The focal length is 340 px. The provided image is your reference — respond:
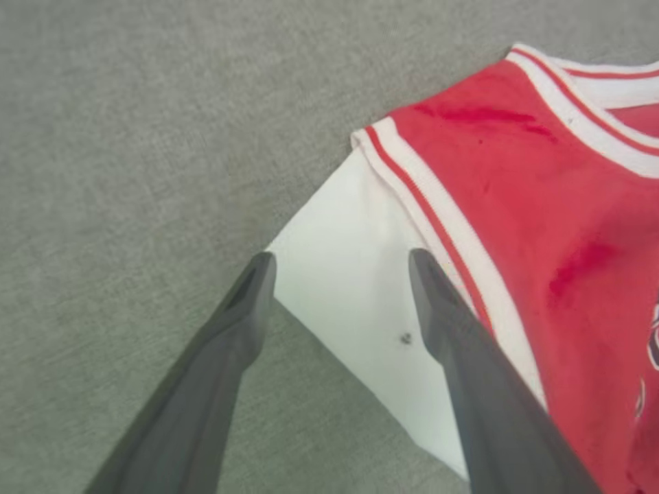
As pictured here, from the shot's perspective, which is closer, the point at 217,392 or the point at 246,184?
the point at 217,392

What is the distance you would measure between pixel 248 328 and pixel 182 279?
2.15 inches

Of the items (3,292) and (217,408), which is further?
(3,292)

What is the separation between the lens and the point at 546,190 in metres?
0.126

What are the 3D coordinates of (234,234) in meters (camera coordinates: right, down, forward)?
(-0.034, -0.004, 0.126)

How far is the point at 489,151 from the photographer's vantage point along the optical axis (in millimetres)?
128

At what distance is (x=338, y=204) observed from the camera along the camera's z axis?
128mm

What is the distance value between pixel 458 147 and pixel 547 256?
0.054 metres

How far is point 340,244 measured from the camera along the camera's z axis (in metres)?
0.127

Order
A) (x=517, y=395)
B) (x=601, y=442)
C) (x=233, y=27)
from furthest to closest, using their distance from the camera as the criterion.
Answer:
(x=233, y=27) → (x=601, y=442) → (x=517, y=395)

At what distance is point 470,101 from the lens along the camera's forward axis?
0.431 ft

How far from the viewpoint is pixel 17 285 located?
0.120m

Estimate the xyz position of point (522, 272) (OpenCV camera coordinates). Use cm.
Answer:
(7.1, 0.9, 11.9)

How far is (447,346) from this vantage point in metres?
0.073

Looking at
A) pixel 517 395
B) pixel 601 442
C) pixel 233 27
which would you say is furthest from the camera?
pixel 233 27

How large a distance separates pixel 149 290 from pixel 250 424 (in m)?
0.059

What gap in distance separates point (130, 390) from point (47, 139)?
0.094m

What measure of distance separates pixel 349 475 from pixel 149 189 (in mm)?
127

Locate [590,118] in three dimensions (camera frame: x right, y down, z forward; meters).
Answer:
(0.115, -0.057, 0.135)

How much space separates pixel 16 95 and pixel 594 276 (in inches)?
8.85

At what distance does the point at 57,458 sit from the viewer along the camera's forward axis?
0.383 ft

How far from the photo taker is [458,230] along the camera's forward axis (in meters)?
0.121

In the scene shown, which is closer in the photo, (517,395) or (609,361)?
(517,395)
